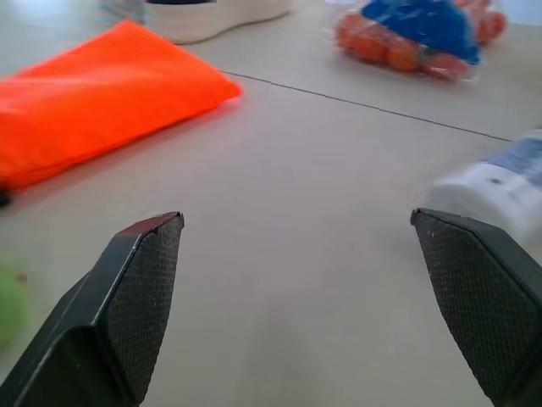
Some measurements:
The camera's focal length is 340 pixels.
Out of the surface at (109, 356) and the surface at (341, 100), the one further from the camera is the surface at (341, 100).
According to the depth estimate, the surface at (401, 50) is 33cm from the camera.
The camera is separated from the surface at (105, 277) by 6cm.
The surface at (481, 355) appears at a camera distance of 7cm.
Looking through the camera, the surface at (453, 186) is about 16cm away.
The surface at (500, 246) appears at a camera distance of 7cm.
